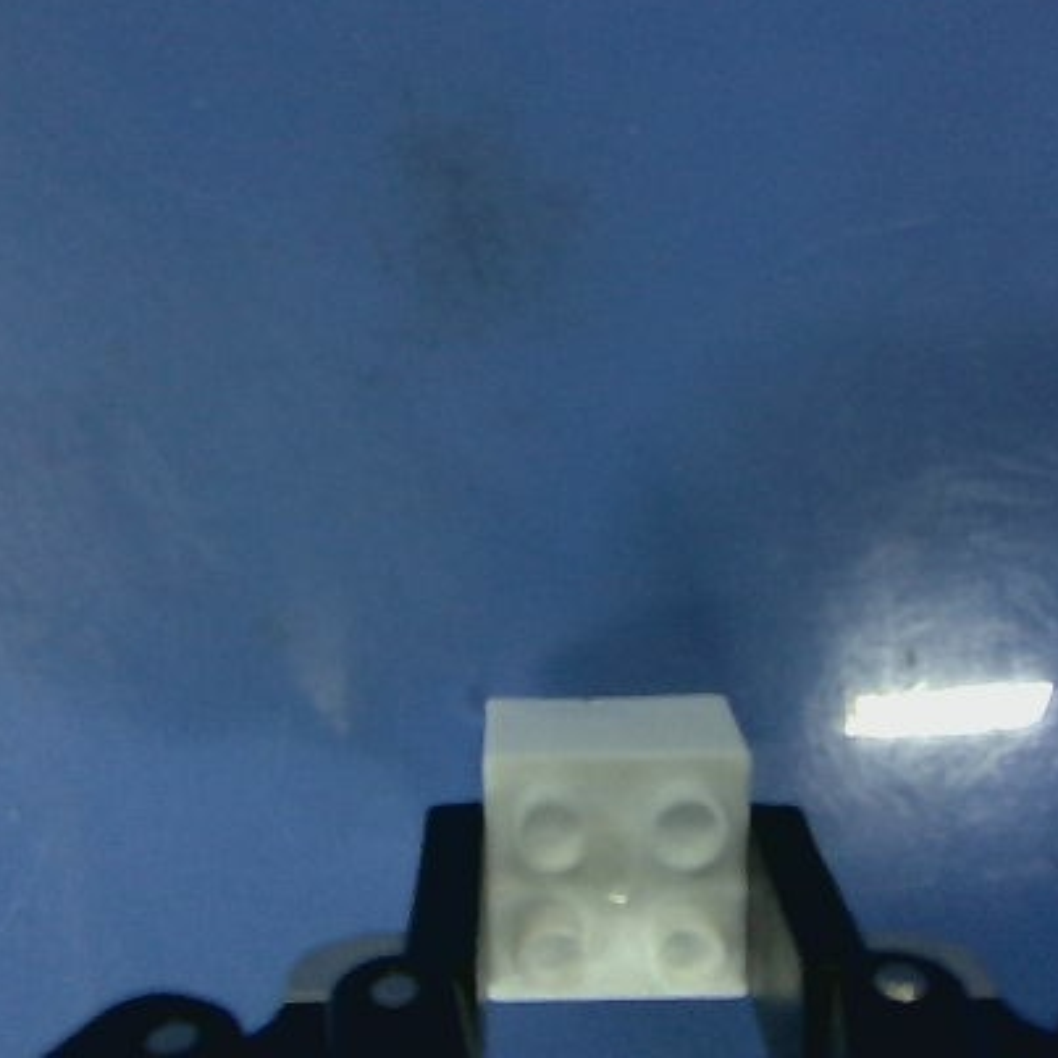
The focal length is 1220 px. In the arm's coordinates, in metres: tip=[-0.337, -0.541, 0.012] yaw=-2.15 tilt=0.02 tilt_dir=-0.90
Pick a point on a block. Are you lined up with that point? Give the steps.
Block: at (615, 796)
Where the gripper would land: (626, 869)
Offset right in the picture ≈ -0.002 m
Offset up in the picture ≈ 0.013 m
Picture right, in the arm's axes = (cos(yaw), sin(yaw)) = (cos(-2.15), sin(-2.15)) = (-0.547, -0.837)
Picture up, in the arm's axes = (-sin(yaw), cos(yaw)) = (0.837, -0.547)
Move = offset right × picture right + offset up × picture up = -0.002 × (-0.547, -0.837) + 0.013 × (0.837, -0.547) = (0.012, -0.005) m
Target = tip + move = (-0.337, -0.541) + (0.012, -0.005) = (-0.325, -0.546) m
Length of the move = √(0.012² + (-0.005)²) = 0.013 m
Lined up (within 0.02 m)? 0.013 < 0.02, so yes
